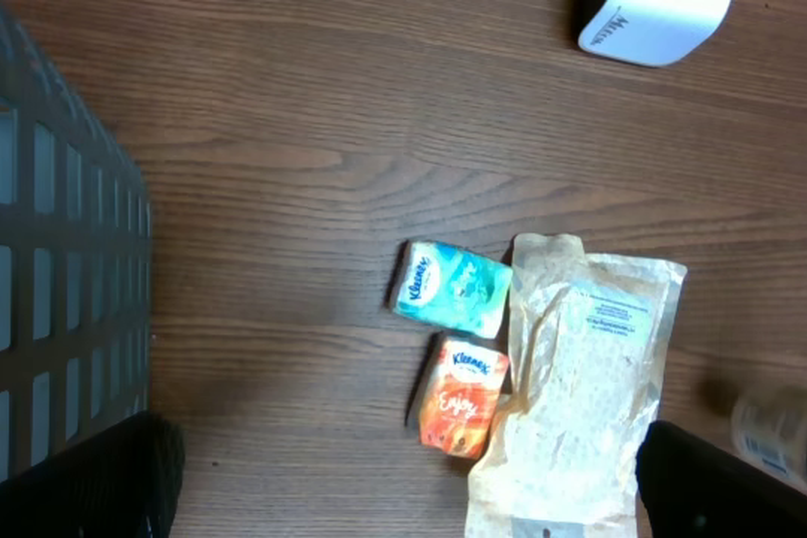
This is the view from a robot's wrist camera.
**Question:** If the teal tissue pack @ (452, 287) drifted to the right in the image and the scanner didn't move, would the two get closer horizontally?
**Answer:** yes

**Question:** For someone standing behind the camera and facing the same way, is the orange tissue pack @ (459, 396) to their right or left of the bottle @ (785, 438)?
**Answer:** left

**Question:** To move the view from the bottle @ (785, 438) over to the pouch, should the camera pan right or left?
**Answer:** left

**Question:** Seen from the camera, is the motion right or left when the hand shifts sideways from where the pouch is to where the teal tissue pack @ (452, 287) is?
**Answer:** left

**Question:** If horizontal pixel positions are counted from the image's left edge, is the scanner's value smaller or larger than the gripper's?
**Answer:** larger

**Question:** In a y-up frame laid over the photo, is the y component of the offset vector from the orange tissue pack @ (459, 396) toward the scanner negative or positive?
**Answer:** positive

